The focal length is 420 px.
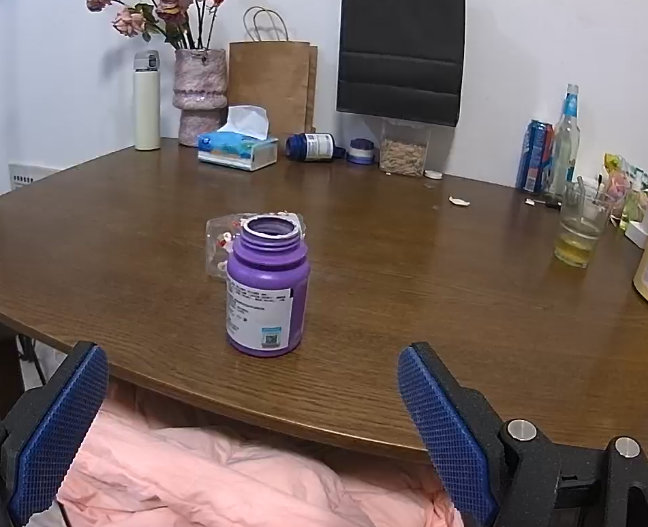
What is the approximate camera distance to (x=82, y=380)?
0.279 ft

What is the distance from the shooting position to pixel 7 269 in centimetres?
37.2

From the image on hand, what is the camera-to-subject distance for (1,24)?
1.002m

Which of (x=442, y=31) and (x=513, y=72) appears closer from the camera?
(x=442, y=31)

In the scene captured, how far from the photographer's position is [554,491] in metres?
0.060

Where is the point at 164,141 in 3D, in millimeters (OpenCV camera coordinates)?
(-413, -320, 1003)

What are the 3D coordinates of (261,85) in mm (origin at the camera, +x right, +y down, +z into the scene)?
(-136, -415, 906)

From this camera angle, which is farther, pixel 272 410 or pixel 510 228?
pixel 510 228

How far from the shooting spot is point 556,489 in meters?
0.061

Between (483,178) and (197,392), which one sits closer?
(197,392)

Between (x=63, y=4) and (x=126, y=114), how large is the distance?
1.536ft

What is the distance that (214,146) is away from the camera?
79.8 cm

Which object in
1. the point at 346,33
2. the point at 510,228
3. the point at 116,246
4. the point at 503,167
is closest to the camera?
the point at 116,246

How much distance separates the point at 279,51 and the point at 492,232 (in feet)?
2.024

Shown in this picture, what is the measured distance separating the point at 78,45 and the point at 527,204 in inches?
52.07

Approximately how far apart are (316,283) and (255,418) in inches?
7.55

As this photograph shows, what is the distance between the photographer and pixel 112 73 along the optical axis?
1.026 meters

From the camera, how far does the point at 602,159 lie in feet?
2.790

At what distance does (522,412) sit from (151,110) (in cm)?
92.8

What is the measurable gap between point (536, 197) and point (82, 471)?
3.133 ft

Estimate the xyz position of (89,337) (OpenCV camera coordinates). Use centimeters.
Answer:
(-19.5, 6.7, 30.9)

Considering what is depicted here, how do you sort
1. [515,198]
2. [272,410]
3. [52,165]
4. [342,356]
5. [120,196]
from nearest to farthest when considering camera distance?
[272,410] → [342,356] → [120,196] → [515,198] → [52,165]

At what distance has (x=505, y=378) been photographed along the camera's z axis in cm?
33.0
